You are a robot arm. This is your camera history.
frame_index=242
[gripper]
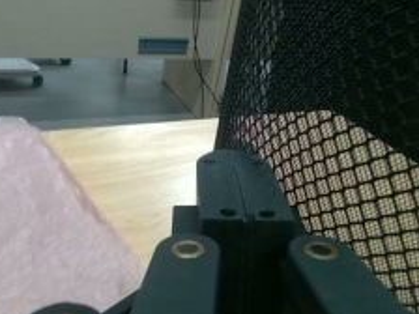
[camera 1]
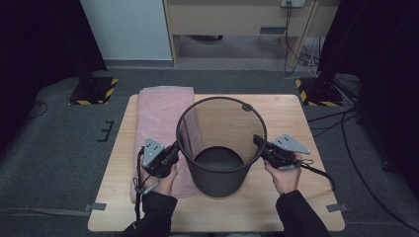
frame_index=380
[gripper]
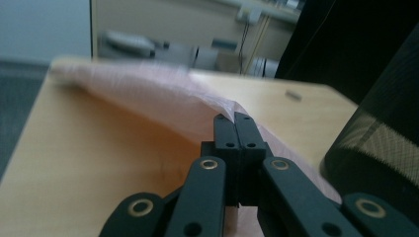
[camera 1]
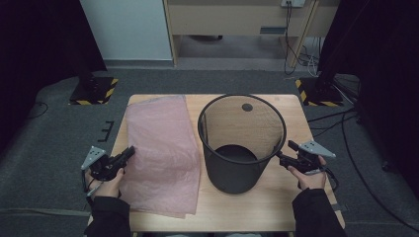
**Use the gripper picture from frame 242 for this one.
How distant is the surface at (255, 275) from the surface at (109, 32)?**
Approximately 5.1 ft

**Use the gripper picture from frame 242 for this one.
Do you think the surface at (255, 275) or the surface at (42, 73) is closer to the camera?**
The surface at (255, 275)

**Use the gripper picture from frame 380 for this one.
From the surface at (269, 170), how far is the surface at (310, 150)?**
Approximately 1.2 ft

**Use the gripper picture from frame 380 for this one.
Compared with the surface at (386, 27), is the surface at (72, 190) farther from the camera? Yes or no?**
No

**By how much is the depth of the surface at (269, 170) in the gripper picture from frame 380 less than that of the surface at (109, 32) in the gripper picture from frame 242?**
4.7 ft

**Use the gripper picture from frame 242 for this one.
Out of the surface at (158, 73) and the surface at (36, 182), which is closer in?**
The surface at (36, 182)

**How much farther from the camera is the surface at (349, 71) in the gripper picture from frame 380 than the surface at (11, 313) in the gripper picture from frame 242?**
3.5 ft

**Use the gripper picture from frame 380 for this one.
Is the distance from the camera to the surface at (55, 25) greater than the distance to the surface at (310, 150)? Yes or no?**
Yes

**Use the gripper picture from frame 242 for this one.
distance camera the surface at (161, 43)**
Approximately 5.3 ft

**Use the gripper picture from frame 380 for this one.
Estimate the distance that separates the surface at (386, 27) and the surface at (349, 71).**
Approximately 0.9 ft

